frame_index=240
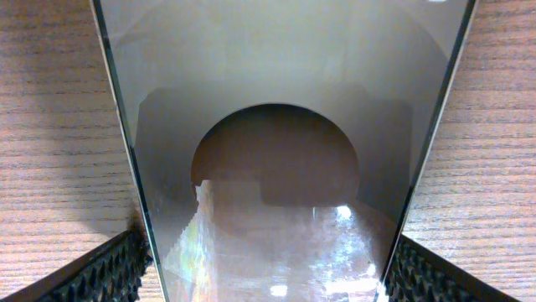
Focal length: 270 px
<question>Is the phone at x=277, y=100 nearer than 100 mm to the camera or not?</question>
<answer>yes</answer>
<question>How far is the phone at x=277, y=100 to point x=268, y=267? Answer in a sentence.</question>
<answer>It's about 62 mm.</answer>
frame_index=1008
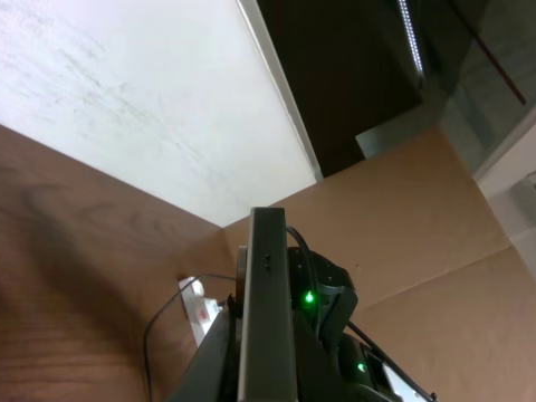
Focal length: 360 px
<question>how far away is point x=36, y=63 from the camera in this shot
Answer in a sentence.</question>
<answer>The camera is 429 mm from point x=36, y=63.</answer>
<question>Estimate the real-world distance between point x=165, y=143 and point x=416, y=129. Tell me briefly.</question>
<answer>Roughly 850 mm in a straight line.</answer>
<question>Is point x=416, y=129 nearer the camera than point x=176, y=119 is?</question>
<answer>no</answer>
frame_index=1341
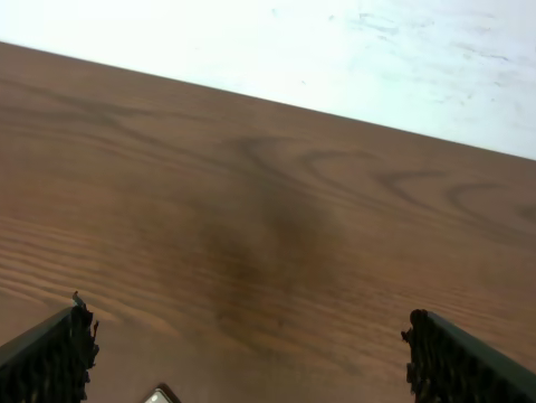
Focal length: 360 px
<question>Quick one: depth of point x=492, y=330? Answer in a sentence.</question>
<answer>It's roughly 395 mm from the lens.</answer>
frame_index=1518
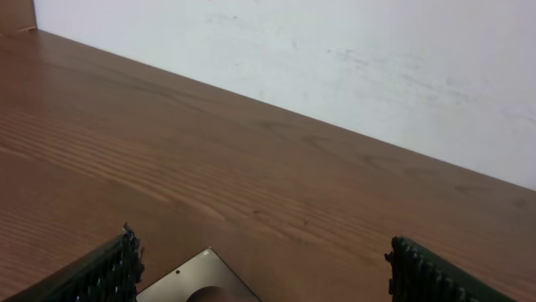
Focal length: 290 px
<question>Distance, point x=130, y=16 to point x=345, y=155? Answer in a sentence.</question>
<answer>My estimate is 497 mm.</answer>
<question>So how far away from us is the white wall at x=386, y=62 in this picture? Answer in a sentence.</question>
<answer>The camera is 548 mm from the white wall at x=386, y=62.</answer>
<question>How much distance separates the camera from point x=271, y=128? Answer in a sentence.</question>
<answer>It's about 527 mm away.</answer>
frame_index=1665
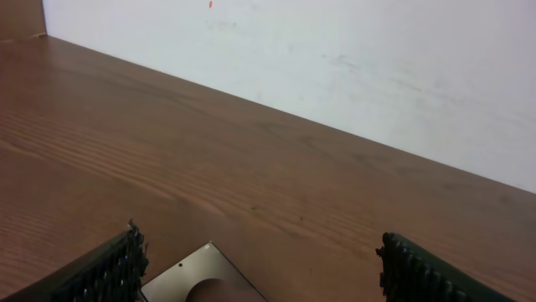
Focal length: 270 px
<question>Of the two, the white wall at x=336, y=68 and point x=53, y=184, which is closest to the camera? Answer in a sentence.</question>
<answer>It's point x=53, y=184.</answer>
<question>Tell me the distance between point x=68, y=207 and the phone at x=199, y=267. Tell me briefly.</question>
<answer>Somewhere around 147 mm.</answer>
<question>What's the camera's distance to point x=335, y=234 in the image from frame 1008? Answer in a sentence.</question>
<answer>It's 1089 mm away.</answer>
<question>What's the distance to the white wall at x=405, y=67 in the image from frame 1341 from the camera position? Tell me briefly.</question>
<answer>Estimated at 467 mm.</answer>
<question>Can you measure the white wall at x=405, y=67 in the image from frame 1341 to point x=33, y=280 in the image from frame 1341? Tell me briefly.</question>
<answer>Estimated: 492 mm.</answer>
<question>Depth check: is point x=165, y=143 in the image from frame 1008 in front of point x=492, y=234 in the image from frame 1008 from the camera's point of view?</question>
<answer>yes</answer>
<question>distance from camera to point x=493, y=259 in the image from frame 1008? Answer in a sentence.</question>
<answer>It's 958 mm away.</answer>
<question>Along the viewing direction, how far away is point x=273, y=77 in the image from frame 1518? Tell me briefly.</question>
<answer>About 590 mm.</answer>
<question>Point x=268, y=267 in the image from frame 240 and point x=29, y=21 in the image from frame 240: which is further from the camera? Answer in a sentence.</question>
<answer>Point x=268, y=267 in the image from frame 240 is more distant.</answer>
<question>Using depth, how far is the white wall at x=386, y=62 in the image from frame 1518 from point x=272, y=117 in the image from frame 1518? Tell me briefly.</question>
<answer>roughly 245 mm</answer>
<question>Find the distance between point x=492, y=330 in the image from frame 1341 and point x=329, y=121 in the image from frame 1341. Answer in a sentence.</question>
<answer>That's roughly 331 mm.</answer>
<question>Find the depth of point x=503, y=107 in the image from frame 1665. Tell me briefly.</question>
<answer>Roughly 561 mm from the viewpoint.</answer>
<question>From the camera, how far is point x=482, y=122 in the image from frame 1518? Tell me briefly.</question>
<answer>580 mm or so.</answer>
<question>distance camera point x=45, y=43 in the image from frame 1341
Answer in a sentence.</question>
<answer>I'd estimate 525 mm.</answer>
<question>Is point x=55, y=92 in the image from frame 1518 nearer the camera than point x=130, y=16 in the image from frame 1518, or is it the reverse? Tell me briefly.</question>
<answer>Looks like point x=55, y=92 in the image from frame 1518.</answer>
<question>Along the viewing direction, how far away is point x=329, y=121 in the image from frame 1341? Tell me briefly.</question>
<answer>Roughly 534 mm.</answer>
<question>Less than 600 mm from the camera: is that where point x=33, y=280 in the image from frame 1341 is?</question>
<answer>yes</answer>
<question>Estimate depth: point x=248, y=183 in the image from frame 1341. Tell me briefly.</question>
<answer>454 mm, roughly.</answer>
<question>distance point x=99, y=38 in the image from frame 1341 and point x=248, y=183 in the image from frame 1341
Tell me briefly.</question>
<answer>Straight line: 302 mm.</answer>
